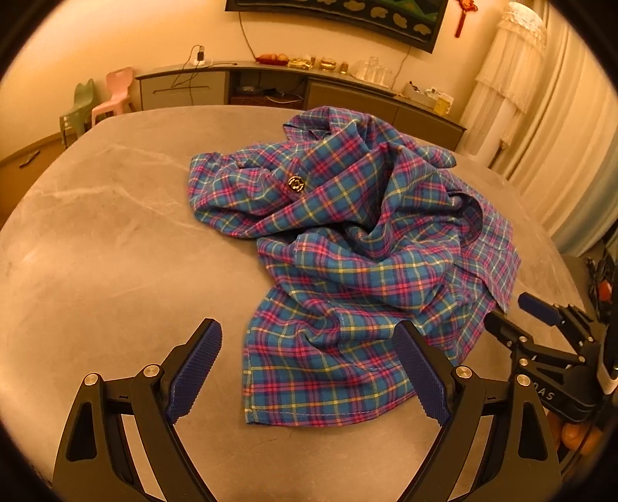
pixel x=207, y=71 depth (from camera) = 40.9 inches
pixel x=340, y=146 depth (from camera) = 6.2 inches
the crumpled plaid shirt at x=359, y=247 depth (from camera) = 7.0 inches
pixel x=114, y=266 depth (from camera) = 6.8 inches
